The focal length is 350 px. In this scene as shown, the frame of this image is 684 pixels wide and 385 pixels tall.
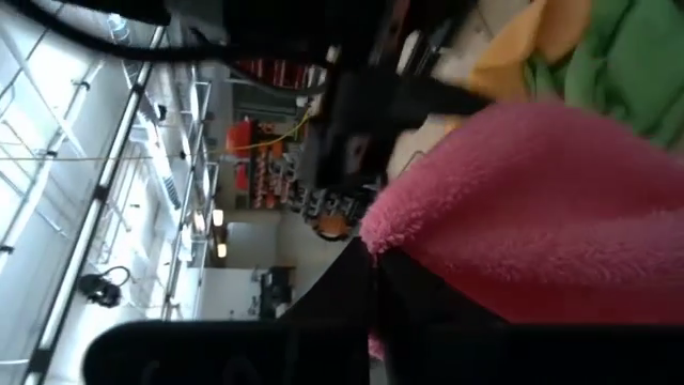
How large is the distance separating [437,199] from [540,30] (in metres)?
0.277

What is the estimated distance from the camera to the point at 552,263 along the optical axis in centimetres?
9.7

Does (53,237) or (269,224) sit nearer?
(53,237)

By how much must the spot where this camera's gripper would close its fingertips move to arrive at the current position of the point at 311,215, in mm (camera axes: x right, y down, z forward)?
(-357, 190, 3538)

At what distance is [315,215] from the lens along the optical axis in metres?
3.648

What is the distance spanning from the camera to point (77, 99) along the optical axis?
328.8 centimetres

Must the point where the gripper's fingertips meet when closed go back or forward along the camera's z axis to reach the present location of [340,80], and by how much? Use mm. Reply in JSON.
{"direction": "forward", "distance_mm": 42}

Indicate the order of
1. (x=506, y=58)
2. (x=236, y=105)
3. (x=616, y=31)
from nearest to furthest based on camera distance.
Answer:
(x=616, y=31)
(x=506, y=58)
(x=236, y=105)

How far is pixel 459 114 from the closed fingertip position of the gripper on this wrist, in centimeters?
6.4

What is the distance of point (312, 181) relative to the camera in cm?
17.4

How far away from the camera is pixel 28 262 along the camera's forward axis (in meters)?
2.768

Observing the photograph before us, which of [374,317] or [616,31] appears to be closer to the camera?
[374,317]

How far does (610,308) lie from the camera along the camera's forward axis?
0.097 metres

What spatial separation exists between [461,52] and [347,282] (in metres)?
0.544

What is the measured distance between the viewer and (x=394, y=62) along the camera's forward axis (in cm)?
16.2

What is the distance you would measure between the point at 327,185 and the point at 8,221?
3.577 metres

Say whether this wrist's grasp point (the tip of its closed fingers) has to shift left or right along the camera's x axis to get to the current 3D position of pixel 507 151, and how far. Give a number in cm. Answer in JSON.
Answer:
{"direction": "right", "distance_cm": 3.6}

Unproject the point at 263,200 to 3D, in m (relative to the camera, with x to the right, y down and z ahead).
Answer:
(-0.800, 0.049, 3.418)

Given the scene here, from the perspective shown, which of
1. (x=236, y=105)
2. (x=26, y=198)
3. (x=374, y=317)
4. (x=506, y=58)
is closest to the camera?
(x=374, y=317)

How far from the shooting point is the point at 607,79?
0.262 meters

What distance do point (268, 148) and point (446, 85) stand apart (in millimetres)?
2947

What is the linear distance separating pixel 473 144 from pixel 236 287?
491.1 centimetres

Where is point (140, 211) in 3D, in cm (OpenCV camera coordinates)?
(-257.1, 19.7, 433.0)

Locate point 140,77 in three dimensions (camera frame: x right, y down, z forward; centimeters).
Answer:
(-235.5, -136.2, 395.8)

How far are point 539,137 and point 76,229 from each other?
162.30 inches

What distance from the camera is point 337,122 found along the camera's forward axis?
0.502 feet

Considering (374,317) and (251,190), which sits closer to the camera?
(374,317)
